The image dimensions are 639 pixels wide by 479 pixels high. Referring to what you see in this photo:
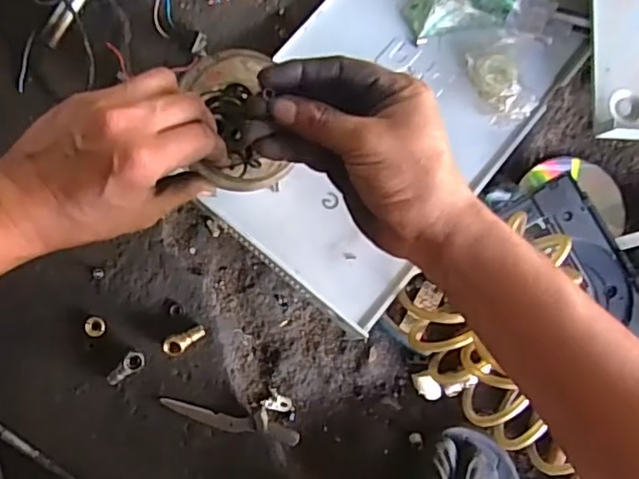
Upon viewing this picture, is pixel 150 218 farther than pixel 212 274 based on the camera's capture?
No

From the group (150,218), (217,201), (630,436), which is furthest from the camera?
(217,201)

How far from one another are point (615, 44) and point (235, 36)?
36.5 cm

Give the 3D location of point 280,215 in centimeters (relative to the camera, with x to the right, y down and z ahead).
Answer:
(-3.7, -2.3, 56.3)

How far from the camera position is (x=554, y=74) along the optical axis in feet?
2.01

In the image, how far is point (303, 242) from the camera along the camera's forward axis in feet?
1.85

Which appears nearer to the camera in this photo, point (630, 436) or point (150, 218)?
point (630, 436)

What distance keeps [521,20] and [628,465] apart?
1.453 feet

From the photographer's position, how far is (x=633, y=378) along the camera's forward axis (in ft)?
1.07

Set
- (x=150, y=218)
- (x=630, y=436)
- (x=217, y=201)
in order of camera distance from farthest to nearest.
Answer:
(x=217, y=201)
(x=150, y=218)
(x=630, y=436)

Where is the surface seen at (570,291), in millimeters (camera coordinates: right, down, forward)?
(142, 29, 338)

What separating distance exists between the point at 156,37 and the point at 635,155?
20.20 inches

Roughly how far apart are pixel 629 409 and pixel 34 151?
368mm

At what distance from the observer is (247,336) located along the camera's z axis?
0.59 metres

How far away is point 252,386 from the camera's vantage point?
1.918 ft

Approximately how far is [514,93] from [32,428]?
0.57 m

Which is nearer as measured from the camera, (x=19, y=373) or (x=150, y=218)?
(x=150, y=218)

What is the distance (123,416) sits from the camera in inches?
22.72

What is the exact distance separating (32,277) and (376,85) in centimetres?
40.3

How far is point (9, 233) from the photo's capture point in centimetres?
33.1

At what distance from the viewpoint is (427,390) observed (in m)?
0.60

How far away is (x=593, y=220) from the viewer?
1.895ft

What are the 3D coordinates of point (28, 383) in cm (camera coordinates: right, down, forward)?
(-28.6, 14.2, 57.7)
